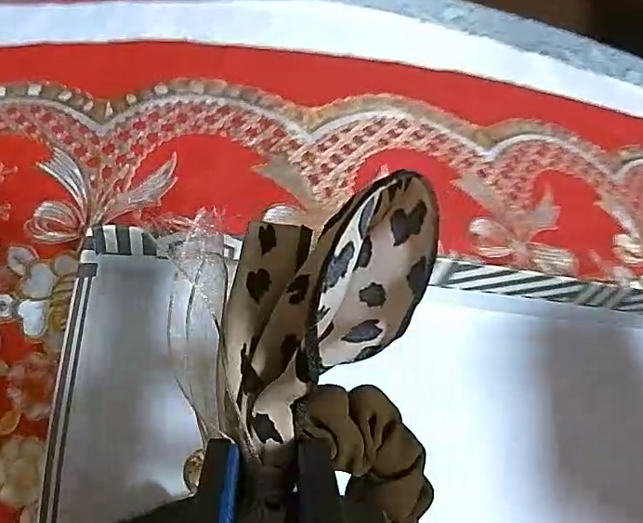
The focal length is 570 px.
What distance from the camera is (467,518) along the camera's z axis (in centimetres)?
21.4

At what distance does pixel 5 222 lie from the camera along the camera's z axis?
23.4 cm

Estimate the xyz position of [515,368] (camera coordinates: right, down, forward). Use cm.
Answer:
(9.1, 4.8, 25.4)

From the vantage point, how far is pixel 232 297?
13.5 cm

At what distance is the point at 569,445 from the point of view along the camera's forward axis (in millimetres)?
242

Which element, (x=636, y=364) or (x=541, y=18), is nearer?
(x=636, y=364)

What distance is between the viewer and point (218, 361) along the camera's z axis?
133mm

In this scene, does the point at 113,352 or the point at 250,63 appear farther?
the point at 250,63

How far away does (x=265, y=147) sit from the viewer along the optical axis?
29.0 centimetres

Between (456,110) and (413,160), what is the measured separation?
61mm

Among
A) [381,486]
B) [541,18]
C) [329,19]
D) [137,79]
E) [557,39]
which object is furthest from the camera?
[541,18]

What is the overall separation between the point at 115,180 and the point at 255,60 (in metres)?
0.119

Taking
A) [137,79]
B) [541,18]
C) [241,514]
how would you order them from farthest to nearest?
[541,18]
[137,79]
[241,514]

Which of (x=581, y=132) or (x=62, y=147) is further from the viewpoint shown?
(x=581, y=132)

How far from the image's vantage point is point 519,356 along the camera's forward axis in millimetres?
258

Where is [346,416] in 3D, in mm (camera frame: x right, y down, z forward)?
(6, 37, 132)

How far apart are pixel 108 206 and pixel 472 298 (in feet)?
0.566

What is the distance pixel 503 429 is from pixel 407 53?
0.245m

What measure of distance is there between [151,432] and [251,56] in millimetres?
225

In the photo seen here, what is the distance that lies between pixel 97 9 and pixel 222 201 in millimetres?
173

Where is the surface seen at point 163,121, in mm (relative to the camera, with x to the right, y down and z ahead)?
(-81, -74, 283)

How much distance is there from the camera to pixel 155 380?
8.32 inches

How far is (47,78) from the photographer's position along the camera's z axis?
0.929ft
